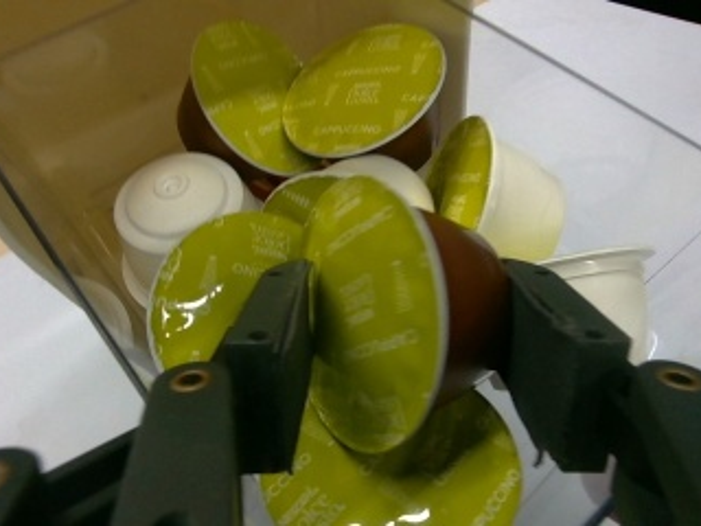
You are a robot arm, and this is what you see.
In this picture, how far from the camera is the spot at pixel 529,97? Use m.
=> Its depth is about 0.376 m.
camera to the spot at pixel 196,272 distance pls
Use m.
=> It's roughly 0.101 m from the lens.
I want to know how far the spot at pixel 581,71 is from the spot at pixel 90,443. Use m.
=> 0.436 m or so.
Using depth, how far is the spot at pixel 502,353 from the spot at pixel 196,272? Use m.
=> Around 0.064 m, point to point.
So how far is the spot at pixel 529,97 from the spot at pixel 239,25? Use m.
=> About 0.291 m apart.
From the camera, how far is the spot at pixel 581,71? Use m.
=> I'd estimate 0.388 m.
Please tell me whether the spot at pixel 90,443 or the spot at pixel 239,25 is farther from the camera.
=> My answer is the spot at pixel 90,443.
